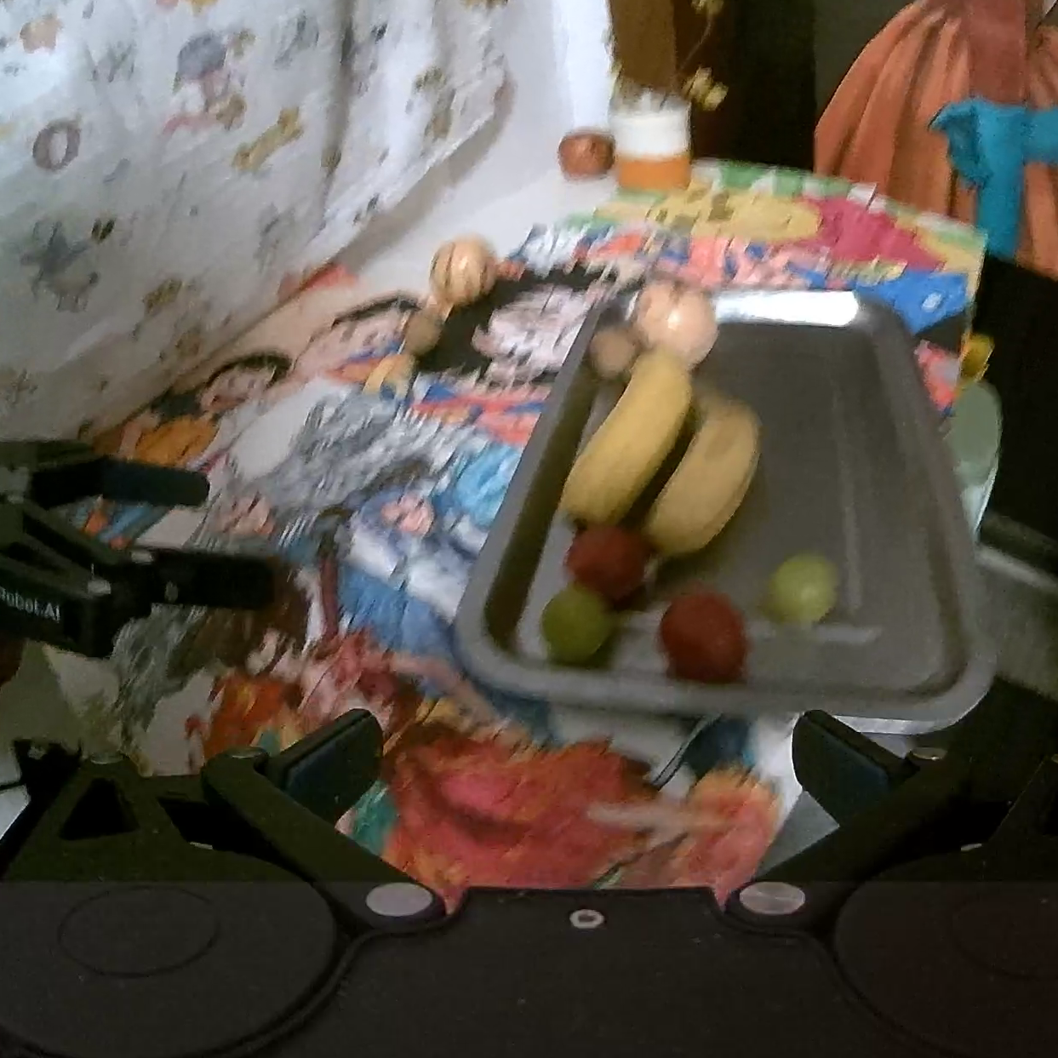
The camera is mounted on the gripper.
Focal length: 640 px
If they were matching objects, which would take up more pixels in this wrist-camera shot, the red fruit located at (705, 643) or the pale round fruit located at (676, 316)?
The red fruit

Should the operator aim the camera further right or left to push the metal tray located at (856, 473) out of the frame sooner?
Left

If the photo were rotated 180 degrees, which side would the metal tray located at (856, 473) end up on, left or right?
Left

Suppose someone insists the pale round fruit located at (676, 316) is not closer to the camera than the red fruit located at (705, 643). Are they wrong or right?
Right

